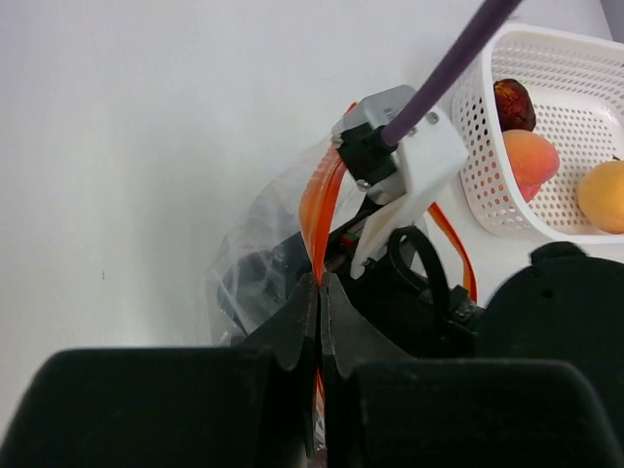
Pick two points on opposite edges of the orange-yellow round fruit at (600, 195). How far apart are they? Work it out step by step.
Actual span ≈ 7.9 cm
Opposite edges: (600, 164), (600, 229)
Span in the image = 229 - 164 = 65 px
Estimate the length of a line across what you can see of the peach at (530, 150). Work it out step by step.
Actual span ≈ 5.5 cm
Opposite edges: (525, 131), (541, 183)
Span in the image = √((541 - 525)² + (183 - 131)²) = 54 px
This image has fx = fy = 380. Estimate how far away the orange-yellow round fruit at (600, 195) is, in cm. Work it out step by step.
Depth = focal length · actual span / span in the image = 380 · 7.9 / 65 = 46.2 cm
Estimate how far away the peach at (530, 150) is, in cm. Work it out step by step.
Depth = focal length · actual span / span in the image = 380 · 5.5 / 54 = 38.7 cm
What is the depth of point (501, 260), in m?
0.429
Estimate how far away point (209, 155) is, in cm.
34.7
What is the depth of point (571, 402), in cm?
3.1
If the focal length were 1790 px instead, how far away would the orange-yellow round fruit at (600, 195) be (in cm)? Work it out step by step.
Depth = focal length · actual span / span in the image = 1790 · 7.9 / 65 = 217.6 cm
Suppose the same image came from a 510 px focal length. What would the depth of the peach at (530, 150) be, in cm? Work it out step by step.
Depth = focal length · actual span / span in the image = 510 · 5.5 / 54 = 51.9 cm
